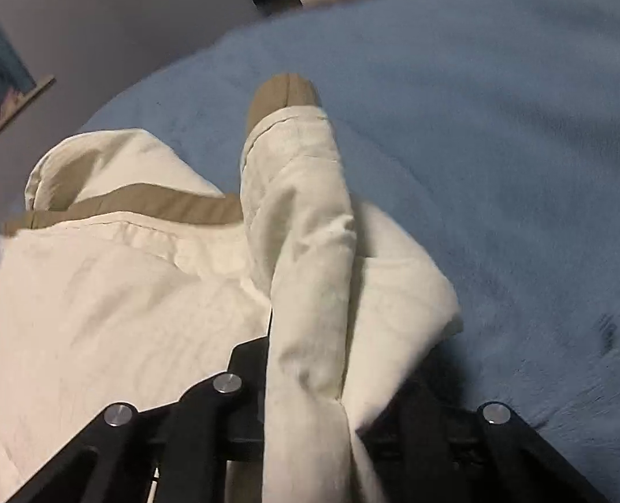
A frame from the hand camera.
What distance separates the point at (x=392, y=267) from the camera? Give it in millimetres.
104 millimetres.
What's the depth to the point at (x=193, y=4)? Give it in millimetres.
1470 millimetres.
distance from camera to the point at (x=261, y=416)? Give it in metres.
0.073 metres.
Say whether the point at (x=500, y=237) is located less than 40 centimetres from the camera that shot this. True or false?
True.
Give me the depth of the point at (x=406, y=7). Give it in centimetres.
46.3 centimetres.
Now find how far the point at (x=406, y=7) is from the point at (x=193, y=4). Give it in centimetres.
156.2 centimetres.
